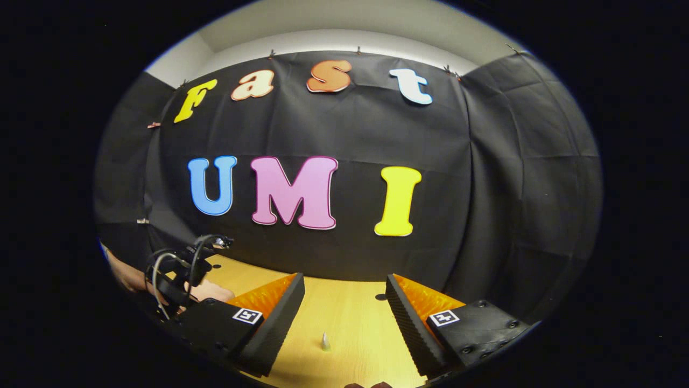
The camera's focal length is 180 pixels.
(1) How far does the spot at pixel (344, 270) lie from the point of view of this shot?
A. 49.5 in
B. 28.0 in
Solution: B
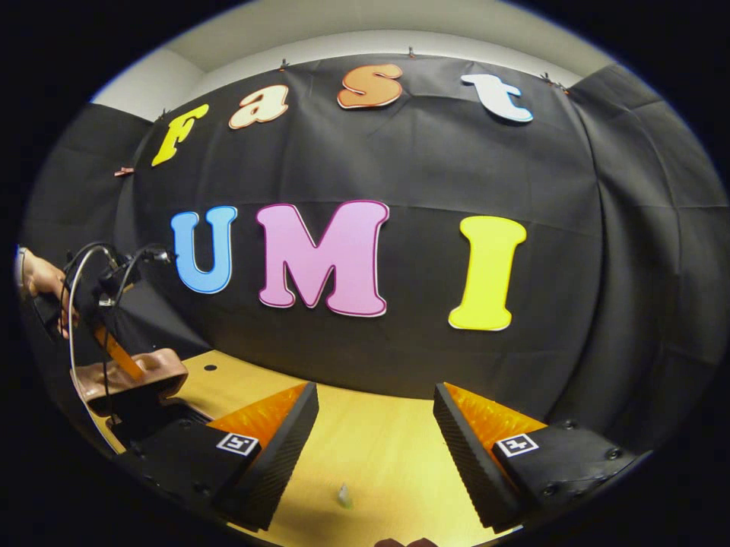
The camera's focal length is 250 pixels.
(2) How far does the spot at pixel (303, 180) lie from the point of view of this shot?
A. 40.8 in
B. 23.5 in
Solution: B
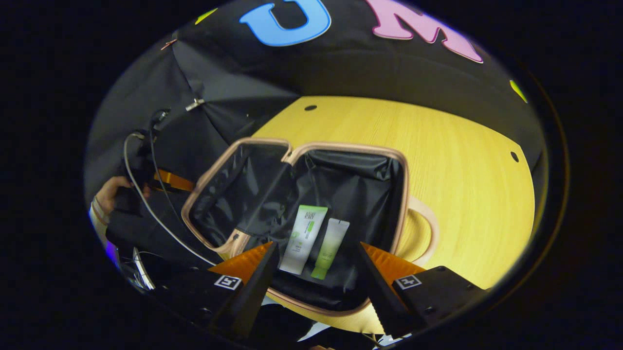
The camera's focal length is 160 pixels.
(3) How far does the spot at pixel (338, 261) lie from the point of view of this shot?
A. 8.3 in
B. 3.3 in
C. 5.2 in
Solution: A
